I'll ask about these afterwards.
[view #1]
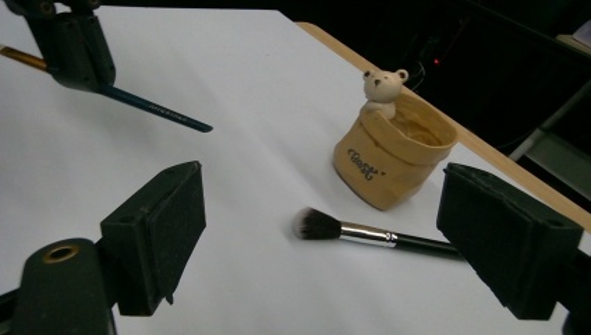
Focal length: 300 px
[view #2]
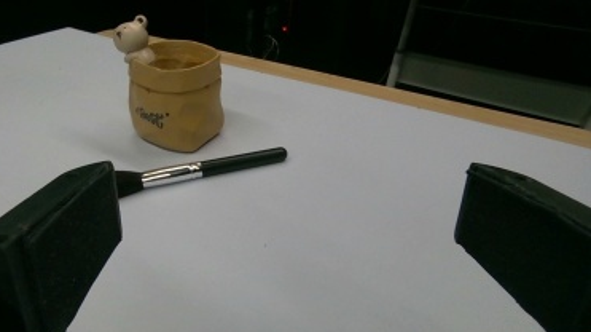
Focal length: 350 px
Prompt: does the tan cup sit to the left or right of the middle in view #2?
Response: left

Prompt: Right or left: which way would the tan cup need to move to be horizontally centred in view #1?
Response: left

